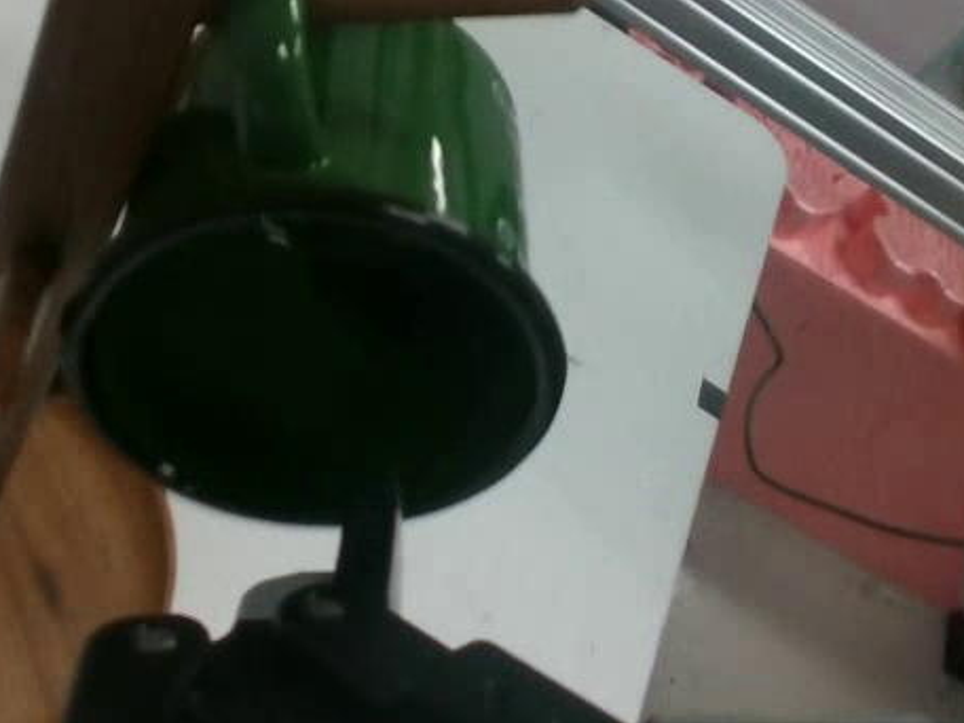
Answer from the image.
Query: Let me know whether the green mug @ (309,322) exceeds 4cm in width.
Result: Yes.
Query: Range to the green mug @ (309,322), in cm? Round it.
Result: 27
